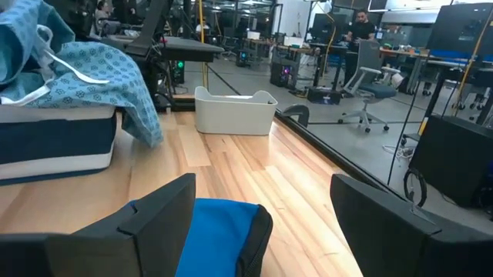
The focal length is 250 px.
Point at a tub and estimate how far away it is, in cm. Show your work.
Pixel: (234, 111)
Endpoints: (195, 109), (274, 113)
Size in pixels = sqrt((274 - 195)^2 + (113 - 109)^2) = 79 px
Physical size ≈ 18.3 cm
Distance = focal length * physical size / size in pixels = 250 * 18.3 / 79 = 57.9 cm
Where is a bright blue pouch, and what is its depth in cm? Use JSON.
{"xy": [219, 226], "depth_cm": 22.7}
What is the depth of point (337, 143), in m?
2.821
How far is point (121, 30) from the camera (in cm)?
117.3
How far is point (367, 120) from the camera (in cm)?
340.3
